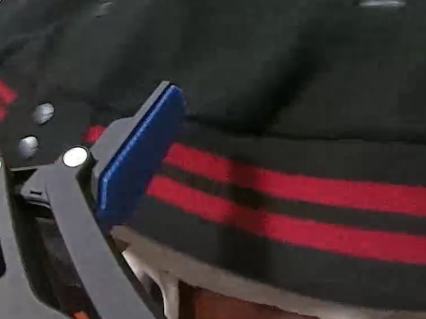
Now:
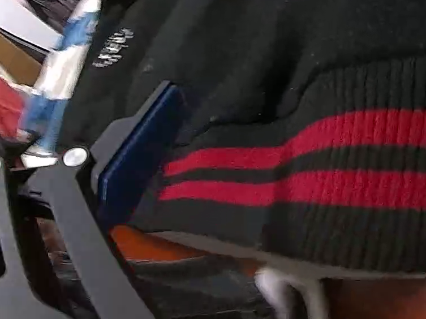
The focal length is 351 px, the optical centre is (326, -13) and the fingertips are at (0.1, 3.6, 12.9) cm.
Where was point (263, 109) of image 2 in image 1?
[254, 119]
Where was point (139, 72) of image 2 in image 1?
[88, 15]
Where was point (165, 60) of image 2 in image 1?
[126, 14]
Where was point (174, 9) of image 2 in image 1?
out of view
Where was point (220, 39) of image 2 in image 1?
[204, 19]
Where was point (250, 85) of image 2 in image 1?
[241, 89]
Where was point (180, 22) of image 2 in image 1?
out of view
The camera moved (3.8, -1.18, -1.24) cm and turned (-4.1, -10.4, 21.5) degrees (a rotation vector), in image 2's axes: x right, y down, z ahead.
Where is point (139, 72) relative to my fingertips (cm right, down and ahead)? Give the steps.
Same point in image 1: (88, 15)
Lens distortion: too large to triangulate
Depth: about 26.3 cm
Right of the camera: about -16.0 cm
Down from the camera: about 7.3 cm
Offset = (right, down, depth) - fingertips = (-16.0, 7.3, 26.3) - (0.1, 3.6, 12.9) = (-16.1, 3.7, 13.4) cm
Between the fingers? no
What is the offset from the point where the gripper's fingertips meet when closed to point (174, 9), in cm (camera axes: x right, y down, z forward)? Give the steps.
Same point in image 1: out of view, so can't triangulate
Depth: about 31.3 cm
Right of the camera: about -14.5 cm
Down from the camera: about 2.1 cm
Offset = (right, down, depth) - fingertips = (-14.5, 2.1, 31.3) - (0.1, 3.6, 12.9) = (-14.6, -1.5, 18.4) cm
Between the fingers? no
